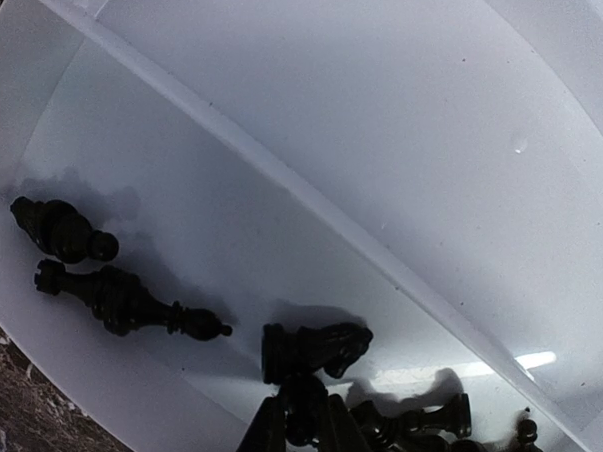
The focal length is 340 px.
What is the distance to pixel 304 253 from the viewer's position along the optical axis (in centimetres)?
9.5

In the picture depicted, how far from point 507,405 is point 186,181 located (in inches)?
5.34

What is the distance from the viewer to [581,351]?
0.095 m

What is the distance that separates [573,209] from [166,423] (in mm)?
143

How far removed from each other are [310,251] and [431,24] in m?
0.073

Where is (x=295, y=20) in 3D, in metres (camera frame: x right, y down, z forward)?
(-0.001, -0.056, 0.083)

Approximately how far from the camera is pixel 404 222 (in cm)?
9.1

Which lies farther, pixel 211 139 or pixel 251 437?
pixel 211 139

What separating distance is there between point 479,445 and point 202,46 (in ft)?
0.532

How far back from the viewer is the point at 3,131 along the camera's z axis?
0.261 feet

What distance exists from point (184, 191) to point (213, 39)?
45mm

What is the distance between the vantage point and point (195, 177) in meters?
0.093

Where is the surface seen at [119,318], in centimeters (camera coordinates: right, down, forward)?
(-5.2, 2.7, 8.7)

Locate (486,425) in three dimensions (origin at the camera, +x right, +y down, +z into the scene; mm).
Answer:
(71, 76, 102)

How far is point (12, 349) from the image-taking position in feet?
0.385

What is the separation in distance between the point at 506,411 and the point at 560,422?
3.6 cm

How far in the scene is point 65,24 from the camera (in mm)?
75

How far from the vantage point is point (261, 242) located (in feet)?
0.313

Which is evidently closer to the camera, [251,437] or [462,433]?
[251,437]

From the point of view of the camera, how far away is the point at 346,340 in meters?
0.094

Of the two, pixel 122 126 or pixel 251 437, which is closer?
pixel 251 437
